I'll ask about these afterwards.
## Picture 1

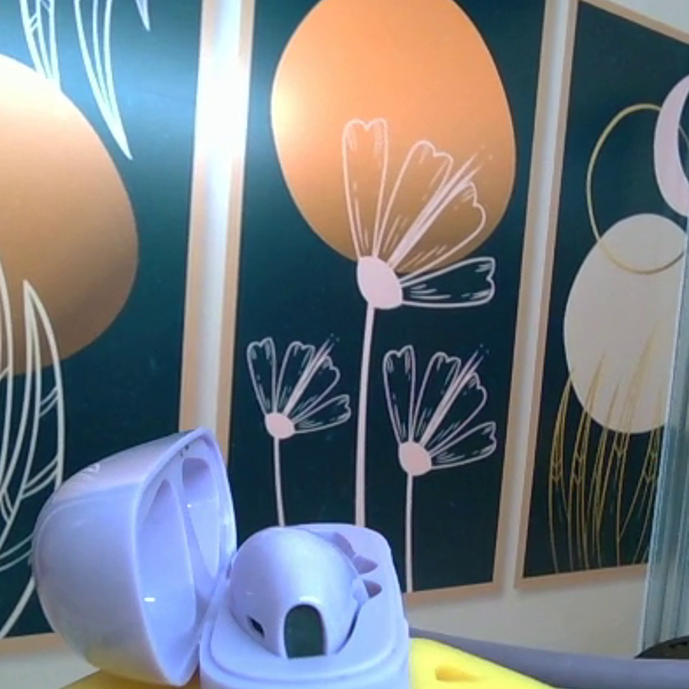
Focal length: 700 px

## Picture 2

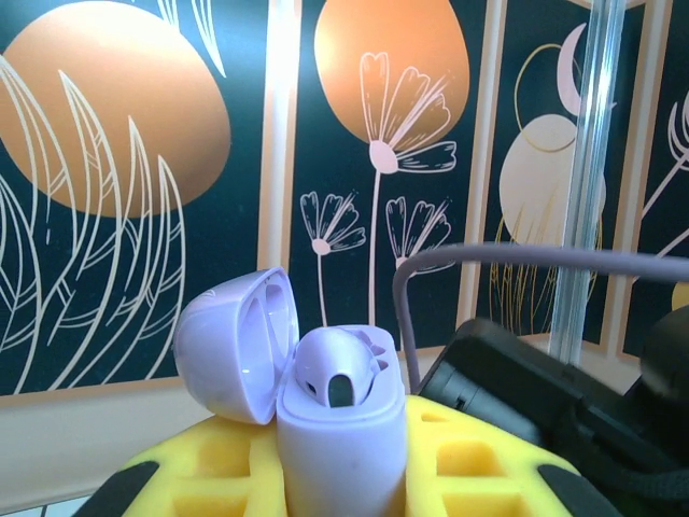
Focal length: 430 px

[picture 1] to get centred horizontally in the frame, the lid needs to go right.
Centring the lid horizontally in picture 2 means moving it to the right.
